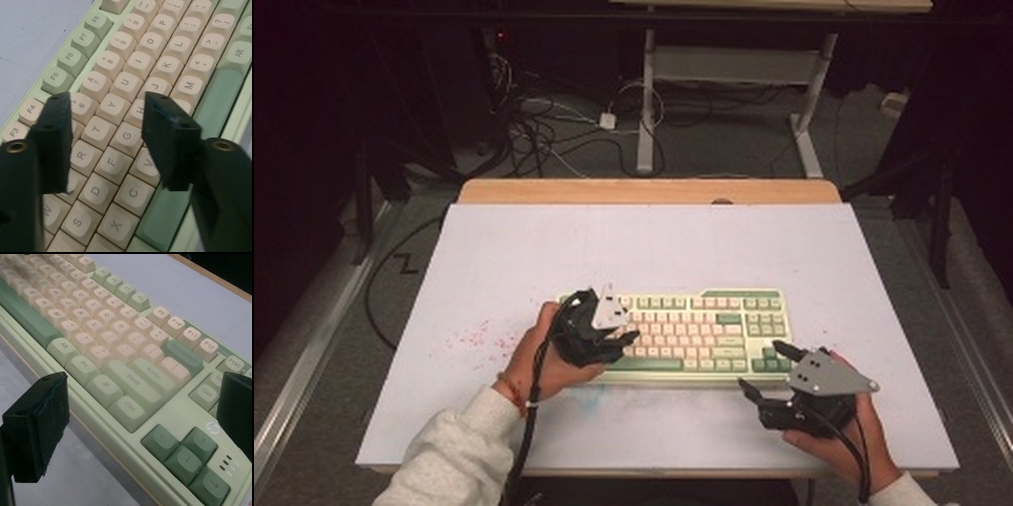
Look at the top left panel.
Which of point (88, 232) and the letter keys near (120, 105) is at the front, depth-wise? Point (88, 232)
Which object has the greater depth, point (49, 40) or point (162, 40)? Point (49, 40)
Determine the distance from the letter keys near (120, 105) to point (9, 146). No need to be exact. 9 cm
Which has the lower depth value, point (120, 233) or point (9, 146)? Point (9, 146)
